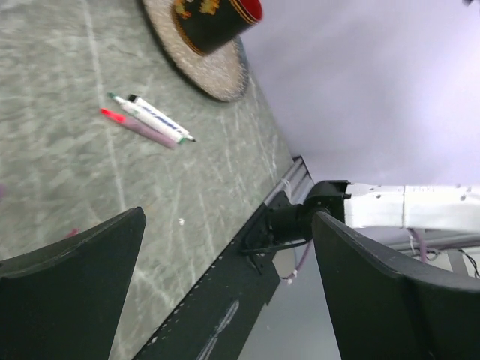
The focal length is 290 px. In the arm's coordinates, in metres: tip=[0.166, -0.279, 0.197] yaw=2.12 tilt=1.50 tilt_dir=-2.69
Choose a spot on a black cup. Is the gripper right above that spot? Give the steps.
Black cup: at (207, 24)
Where the gripper would land: (57, 271)
Offset right in the image ~ 0.061 m
Offset up in the image ~ 0.377 m
Image right, in the arm's axes = (cos(yaw), sin(yaw)) = (cos(2.12), sin(2.12)) = (-0.522, 0.853)
Image up, in the arm's axes = (-sin(yaw), cos(yaw)) = (-0.853, -0.522)
Move = offset right * image right + offset up * image up = 0.061 * (-0.522, 0.853) + 0.377 * (-0.853, -0.522) = (-0.353, -0.145) m
Goal = tip + move = (0.166, -0.279) + (-0.353, -0.145) = (-0.187, -0.424) m
Length of the move = sqrt((-0.353)**2 + (-0.145)**2) = 0.382 m
Lined up (within 0.02 m)? 0.382 >= 0.02, so no
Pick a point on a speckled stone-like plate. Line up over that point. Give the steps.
Speckled stone-like plate: at (219, 73)
Where the gripper would land: (57, 271)
Offset right in the image ~ 0.149 m
Offset up in the image ~ 0.392 m
Image right, in the arm's axes = (cos(yaw), sin(yaw)) = (cos(2.12), sin(2.12)) = (-0.522, 0.853)
Image up, in the arm's axes = (-sin(yaw), cos(yaw)) = (-0.853, -0.522)
Move = offset right * image right + offset up * image up = 0.149 * (-0.522, 0.853) + 0.392 * (-0.853, -0.522) = (-0.412, -0.078) m
Goal = tip + move = (0.166, -0.279) + (-0.412, -0.078) = (-0.246, -0.357) m
Length of the move = sqrt((-0.412)**2 + (-0.078)**2) = 0.419 m
Lined up before the move (within 0.02 m)? 0.419 >= 0.02, so no
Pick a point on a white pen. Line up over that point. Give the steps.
White pen: at (132, 109)
Where the gripper would land: (57, 271)
Offset right in the image ~ 0.015 m
Offset up in the image ~ 0.193 m
Image right, in the arm's axes = (cos(yaw), sin(yaw)) = (cos(2.12), sin(2.12)) = (-0.522, 0.853)
Image up, in the arm's axes = (-sin(yaw), cos(yaw)) = (-0.853, -0.522)
Move = offset right * image right + offset up * image up = 0.015 * (-0.522, 0.853) + 0.193 * (-0.853, -0.522) = (-0.172, -0.088) m
Goal = tip + move = (0.166, -0.279) + (-0.172, -0.088) = (-0.006, -0.367) m
Length of the move = sqrt((-0.172)**2 + (-0.088)**2) = 0.193 m
Lined up before the move (within 0.02 m)? 0.193 >= 0.02, so no
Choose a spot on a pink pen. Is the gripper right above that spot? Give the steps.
Pink pen: at (129, 123)
Where the gripper would land: (57, 271)
Offset right in the image ~ 0.018 m
Offset up in the image ~ 0.173 m
Image right, in the arm's axes = (cos(yaw), sin(yaw)) = (cos(2.12), sin(2.12)) = (-0.522, 0.853)
Image up, in the arm's axes = (-sin(yaw), cos(yaw)) = (-0.853, -0.522)
Move = offset right * image right + offset up * image up = 0.018 * (-0.522, 0.853) + 0.173 * (-0.853, -0.522) = (-0.157, -0.075) m
Goal = tip + move = (0.166, -0.279) + (-0.157, -0.075) = (0.009, -0.354) m
Length of the move = sqrt((-0.157)**2 + (-0.075)**2) = 0.174 m
Lined up (within 0.02 m)? 0.174 >= 0.02, so no
